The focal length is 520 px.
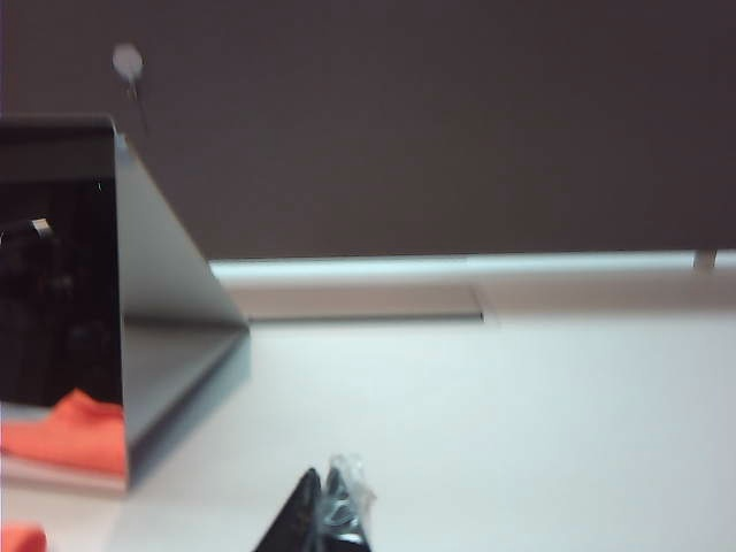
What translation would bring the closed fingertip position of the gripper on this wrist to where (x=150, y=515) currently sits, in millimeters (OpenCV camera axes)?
(-131, 113, 231)

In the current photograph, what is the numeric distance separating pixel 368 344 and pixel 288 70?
30.7 cm

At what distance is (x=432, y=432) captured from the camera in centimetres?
39.7

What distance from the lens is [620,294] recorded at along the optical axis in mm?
611

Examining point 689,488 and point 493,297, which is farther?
point 493,297

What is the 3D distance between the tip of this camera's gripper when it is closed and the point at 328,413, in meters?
0.33

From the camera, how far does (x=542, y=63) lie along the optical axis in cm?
56.9

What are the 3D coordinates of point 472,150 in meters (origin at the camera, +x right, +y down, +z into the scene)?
(0.113, -0.144, 0.606)

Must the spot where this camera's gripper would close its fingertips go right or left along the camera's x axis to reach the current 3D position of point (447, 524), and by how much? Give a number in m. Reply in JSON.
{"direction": "right", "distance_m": 0.053}

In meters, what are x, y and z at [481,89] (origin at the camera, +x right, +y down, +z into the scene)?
(0.118, -0.204, 0.579)

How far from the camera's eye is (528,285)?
638mm

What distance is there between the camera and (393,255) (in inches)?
25.96

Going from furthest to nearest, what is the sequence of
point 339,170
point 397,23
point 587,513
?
point 339,170 → point 397,23 → point 587,513

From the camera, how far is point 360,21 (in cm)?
54.9

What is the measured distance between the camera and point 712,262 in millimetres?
676

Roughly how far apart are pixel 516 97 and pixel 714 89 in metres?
0.22

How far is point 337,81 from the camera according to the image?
1.881 ft

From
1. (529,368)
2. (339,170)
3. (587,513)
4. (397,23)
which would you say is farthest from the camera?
(339,170)

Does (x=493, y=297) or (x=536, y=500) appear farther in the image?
(x=493, y=297)

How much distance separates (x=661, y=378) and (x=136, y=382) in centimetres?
42.2

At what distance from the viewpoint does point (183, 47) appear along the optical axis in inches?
21.95

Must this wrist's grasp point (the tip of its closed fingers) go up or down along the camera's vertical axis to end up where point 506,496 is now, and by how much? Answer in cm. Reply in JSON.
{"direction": "down", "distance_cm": 10.6}

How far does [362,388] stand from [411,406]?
1.88 inches

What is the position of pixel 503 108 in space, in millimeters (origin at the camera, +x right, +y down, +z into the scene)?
(144, -186, 588)

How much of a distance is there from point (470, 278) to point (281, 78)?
0.32 meters

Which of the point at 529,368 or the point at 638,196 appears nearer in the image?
the point at 529,368

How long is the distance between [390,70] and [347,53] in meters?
0.05
